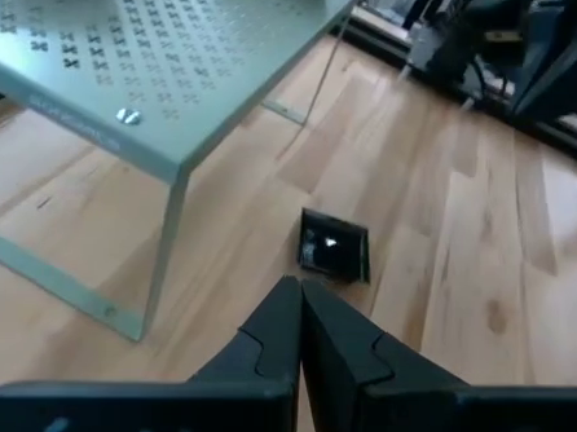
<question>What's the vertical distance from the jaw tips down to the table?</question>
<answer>The tips are 0.165 m up.</answer>
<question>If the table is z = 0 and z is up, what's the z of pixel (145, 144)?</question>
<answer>Its height is 0.149 m.</answer>
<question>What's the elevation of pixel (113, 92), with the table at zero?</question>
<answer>Its height is 0.149 m.</answer>
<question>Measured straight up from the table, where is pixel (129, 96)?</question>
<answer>It's 0.150 m up.</answer>
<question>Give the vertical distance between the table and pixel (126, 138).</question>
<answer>It's 0.148 m up.</answer>
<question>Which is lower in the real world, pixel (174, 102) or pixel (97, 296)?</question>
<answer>It's pixel (97, 296).</answer>
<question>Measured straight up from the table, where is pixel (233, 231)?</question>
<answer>Its height is 0.000 m.</answer>
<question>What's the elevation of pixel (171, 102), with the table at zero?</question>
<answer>Its height is 0.150 m.</answer>
